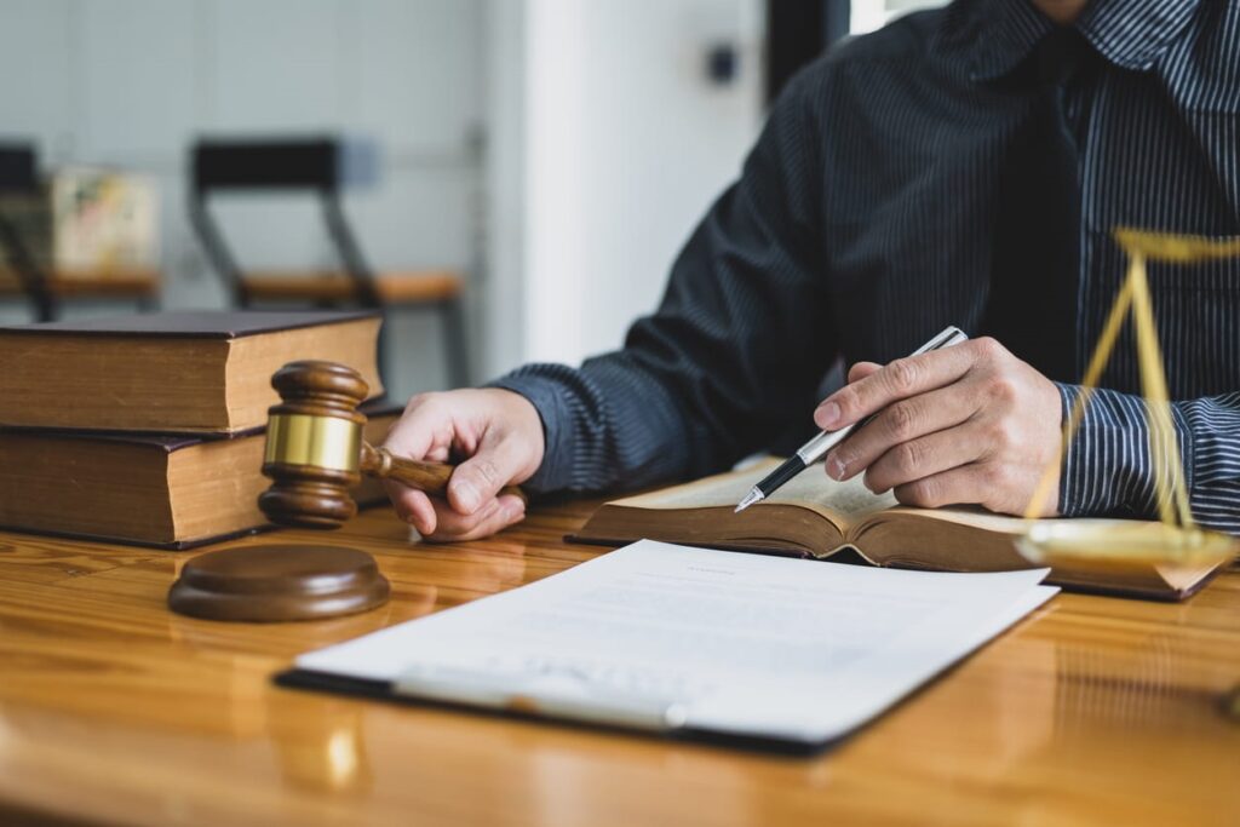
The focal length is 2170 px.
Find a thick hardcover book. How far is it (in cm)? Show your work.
Location: (862, 529)
Edges: (604, 505), (1209, 574)
Size in pixels = sqrt((1209 - 604)^2 + (574 - 505)^2) = 609 px
Real size ≈ 30.8 cm
Distance from the camera = focal length * real size / size in pixels = 2170 * 30.8 / 609 = 109.7 cm
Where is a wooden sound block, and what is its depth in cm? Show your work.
Location: (279, 583)
Edges: (167, 592), (385, 580)
Size in pixels = sqrt((385 - 167)^2 + (592 - 580)^2) = 218 px
Real size ≈ 9.8 cm
Distance from the camera = focal length * real size / size in pixels = 2170 * 9.8 / 218 = 97.6 cm
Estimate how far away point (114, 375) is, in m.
1.139
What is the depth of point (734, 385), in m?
1.512
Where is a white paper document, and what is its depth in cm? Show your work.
Location: (693, 639)
Edges: (297, 665), (1052, 590)
Size in pixels = sqrt((1052 - 297)^2 + (665 - 590)^2) = 759 px
Real size ≈ 31.8 cm
Distance from the camera = focal length * real size / size in pixels = 2170 * 31.8 / 759 = 90.9 cm
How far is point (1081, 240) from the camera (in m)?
1.392
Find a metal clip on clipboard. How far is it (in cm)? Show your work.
Location: (544, 695)
Edges: (397, 678), (684, 716)
Size in pixels = sqrt((684 - 397)^2 + (716 - 678)^2) = 290 px
Real size ≈ 11.2 cm
Distance from the camera = focal length * real size / size in pixels = 2170 * 11.2 / 290 = 83.8 cm
